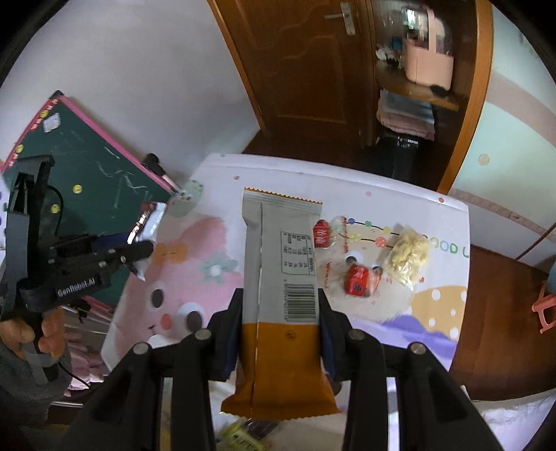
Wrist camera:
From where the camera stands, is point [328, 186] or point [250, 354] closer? Point [250, 354].
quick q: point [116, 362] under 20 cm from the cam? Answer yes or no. No.
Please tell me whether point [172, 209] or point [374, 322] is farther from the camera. Point [172, 209].
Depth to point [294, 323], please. ~8.9 cm.
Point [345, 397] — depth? ~22.3 cm.
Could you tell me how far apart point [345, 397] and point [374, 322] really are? ~11.7 cm.
